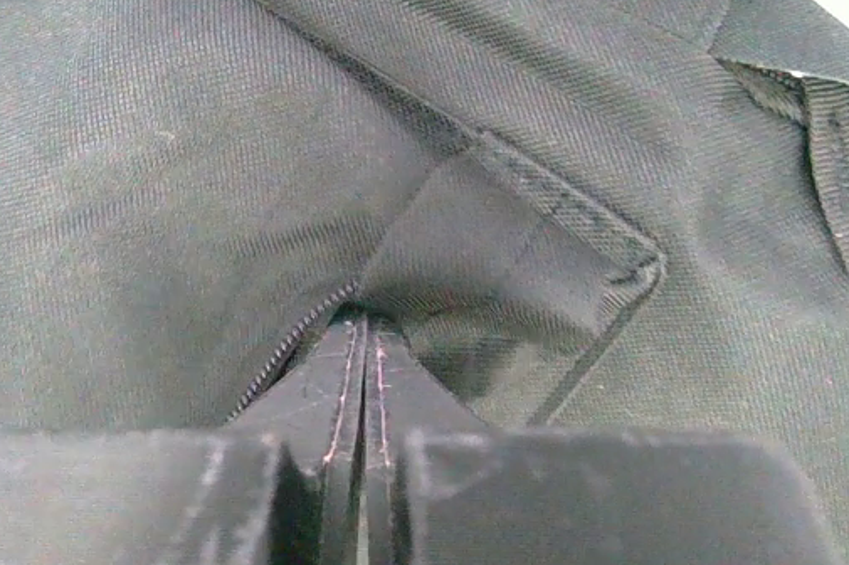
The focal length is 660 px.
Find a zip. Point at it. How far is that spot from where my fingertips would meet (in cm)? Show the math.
Where the fingertips would meet: at (365, 326), depth ≈ 14.9 cm
Zip: at (343, 293), depth ≈ 14.2 cm
Forward = object depth - fingertip depth = 14.2 - 14.9 = -0.7 cm
Right of the fingertips ≈ -0.4 cm
Down from the fingertips ≈ -0.8 cm
Total distance = √(forward² + right² + down²) = √((-0.7)² + (-0.4)² + (-0.8)²) = 1.1 cm
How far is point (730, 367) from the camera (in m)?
0.138
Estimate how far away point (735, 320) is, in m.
0.136
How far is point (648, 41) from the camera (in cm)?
13.6
